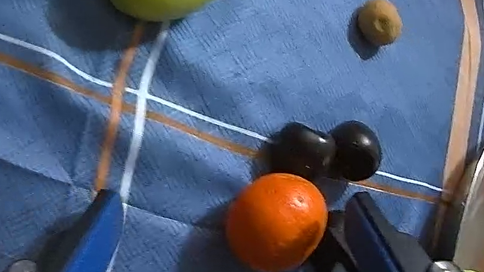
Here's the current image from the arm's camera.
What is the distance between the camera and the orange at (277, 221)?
0.119 metres.
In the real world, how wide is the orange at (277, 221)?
0.039 metres.
